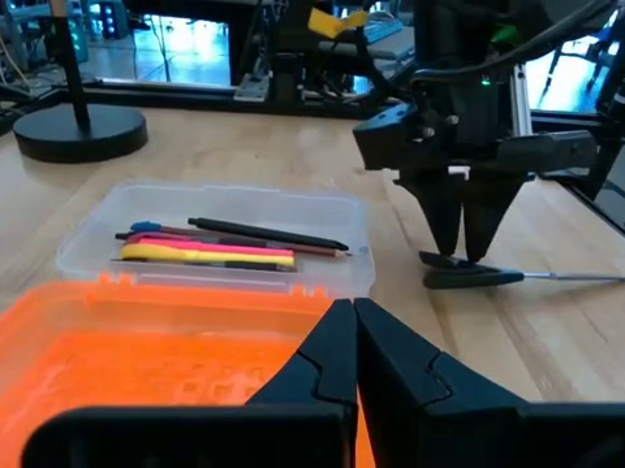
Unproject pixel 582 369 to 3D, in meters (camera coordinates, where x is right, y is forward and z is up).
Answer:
(0.185, 0.286, -0.093)

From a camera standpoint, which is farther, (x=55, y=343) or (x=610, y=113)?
(x=610, y=113)

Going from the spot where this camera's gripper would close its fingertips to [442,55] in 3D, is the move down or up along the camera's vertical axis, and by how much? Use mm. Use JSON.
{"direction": "up", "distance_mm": 136}

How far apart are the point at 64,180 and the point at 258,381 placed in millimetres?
354

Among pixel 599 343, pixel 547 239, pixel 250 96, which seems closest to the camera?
pixel 599 343

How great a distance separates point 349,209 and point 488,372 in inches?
7.36

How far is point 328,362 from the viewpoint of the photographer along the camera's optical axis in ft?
0.233

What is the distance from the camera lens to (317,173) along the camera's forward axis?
52.8 cm

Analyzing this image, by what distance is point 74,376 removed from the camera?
0.248 m

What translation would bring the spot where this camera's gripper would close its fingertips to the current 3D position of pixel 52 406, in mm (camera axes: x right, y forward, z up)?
(-154, 121, -76)

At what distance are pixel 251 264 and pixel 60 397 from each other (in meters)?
0.157

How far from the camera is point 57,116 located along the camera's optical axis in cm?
56.8

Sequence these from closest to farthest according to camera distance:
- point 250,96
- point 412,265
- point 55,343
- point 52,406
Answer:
point 52,406 < point 55,343 < point 412,265 < point 250,96

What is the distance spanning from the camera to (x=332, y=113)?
0.729 meters

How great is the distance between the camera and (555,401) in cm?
26.5

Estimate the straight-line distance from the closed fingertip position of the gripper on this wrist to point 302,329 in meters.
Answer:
0.184

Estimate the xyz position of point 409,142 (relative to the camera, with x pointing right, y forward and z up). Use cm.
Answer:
(6.6, 28.7, 6.2)

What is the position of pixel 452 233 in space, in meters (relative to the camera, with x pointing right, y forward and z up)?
(0.111, 0.335, 0.000)

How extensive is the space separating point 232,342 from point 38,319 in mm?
120

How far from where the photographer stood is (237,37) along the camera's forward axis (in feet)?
3.483

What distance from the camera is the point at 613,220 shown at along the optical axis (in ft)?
1.554

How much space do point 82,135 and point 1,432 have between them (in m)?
0.394

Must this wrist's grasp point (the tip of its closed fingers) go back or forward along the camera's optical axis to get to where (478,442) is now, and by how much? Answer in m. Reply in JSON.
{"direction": "back", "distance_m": 0.066}

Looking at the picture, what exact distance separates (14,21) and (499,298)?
14.595 feet

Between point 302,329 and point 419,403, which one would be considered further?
point 302,329

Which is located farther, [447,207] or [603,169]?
[603,169]

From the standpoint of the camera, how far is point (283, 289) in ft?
0.948
